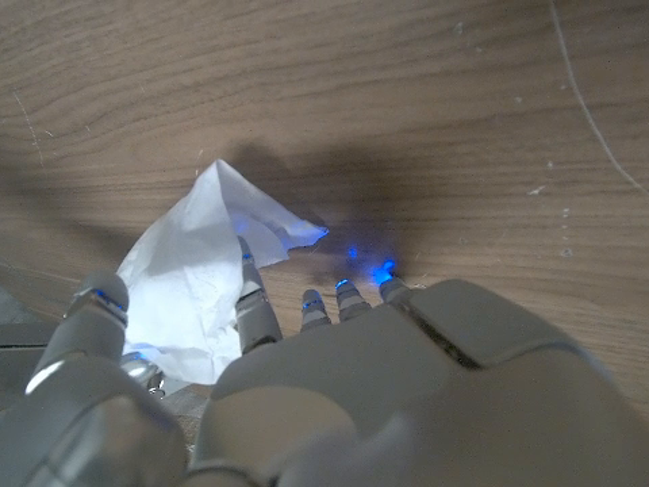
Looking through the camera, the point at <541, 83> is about 11.0 cm away.
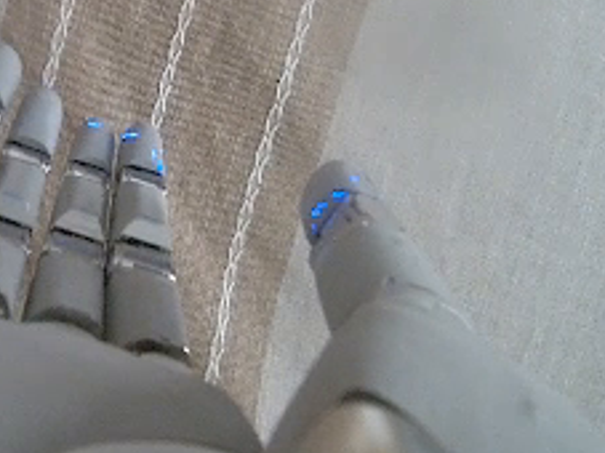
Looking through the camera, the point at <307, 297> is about 60.2 cm away.
